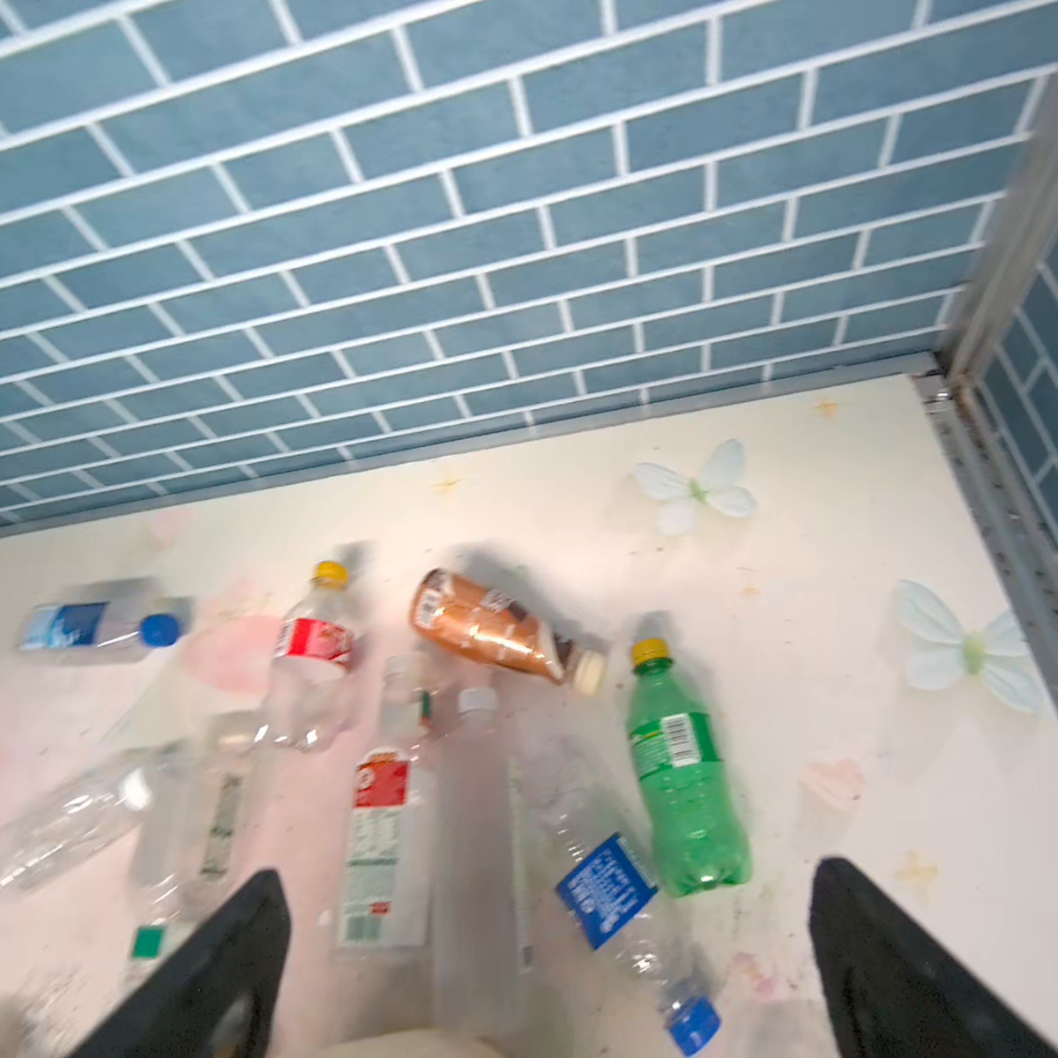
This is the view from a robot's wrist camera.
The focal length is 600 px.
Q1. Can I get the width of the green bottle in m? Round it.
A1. ~0.06 meters.

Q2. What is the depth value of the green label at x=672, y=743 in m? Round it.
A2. ~0.40 meters.

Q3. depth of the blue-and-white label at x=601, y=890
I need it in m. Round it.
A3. ~0.37 meters.

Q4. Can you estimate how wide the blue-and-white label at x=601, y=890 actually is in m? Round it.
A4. ~0.05 meters.

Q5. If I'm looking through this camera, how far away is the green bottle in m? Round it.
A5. ~0.38 meters.

